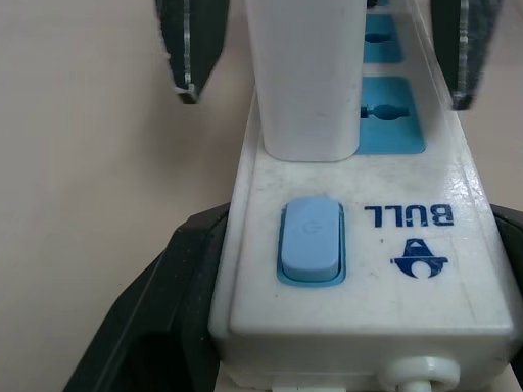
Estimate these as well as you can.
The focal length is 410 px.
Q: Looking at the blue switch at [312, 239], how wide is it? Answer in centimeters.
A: 1.2 cm
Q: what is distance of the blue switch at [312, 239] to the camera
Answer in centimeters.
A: 7.9 cm
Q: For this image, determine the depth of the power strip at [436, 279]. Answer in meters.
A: 0.076 m
